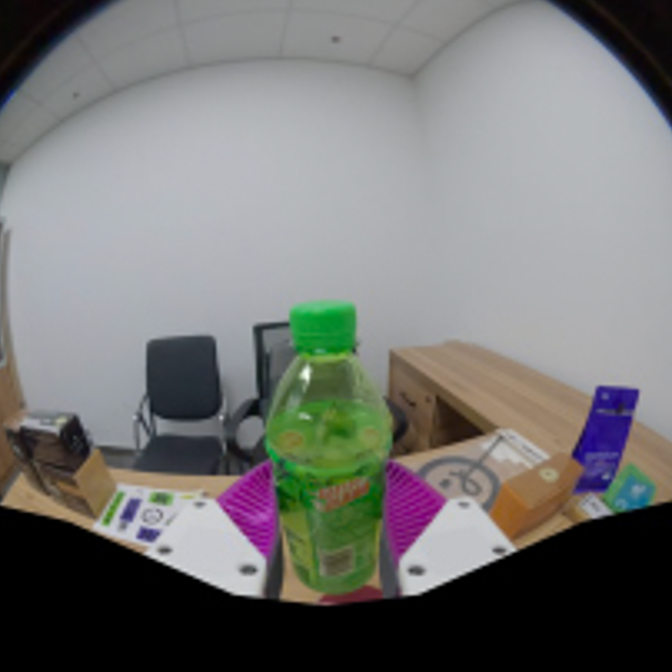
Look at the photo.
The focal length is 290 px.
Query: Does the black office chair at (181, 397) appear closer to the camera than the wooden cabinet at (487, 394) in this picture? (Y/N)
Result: N
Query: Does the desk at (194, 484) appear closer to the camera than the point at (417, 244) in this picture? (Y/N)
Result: Y
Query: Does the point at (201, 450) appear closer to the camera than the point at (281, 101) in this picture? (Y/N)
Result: Y
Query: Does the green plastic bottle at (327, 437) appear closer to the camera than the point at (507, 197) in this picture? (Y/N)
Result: Y
